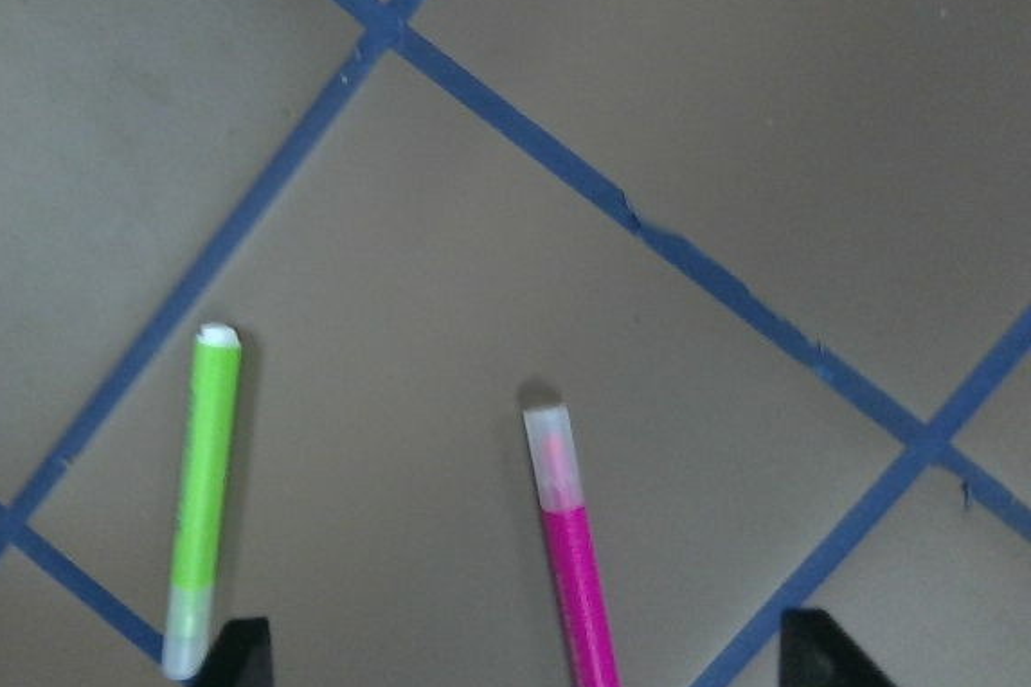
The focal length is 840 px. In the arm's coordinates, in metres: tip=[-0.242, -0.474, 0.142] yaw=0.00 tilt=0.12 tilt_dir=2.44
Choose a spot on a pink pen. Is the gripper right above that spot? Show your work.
Pink pen: pixel (549, 423)
Where the gripper would land: (529, 477)
Error right in the picture ≈ 0.007 m
Error up in the picture ≈ 0.021 m
Picture right, in the arm's axes = (cos(yaw), sin(yaw)) = (cos(0.00), sin(0.00)) = (1.000, 0.000)
Picture up, in the arm's axes = (-sin(yaw), cos(yaw)) = (0.000, 1.000)
Move = error right * picture right + error up * picture up = 0.007 * (1.000, 0.000) + 0.021 * (0.000, 1.000) = (0.007, 0.021) m
Goal = tip + move = (-0.242, -0.474) + (0.007, 0.021) = (-0.235, -0.453) m
Length of the move = sqrt(0.007^2 + 0.021^2) = 0.022 m
Lined up (within 0.02 m)? 0.022 >= 0.02, so no
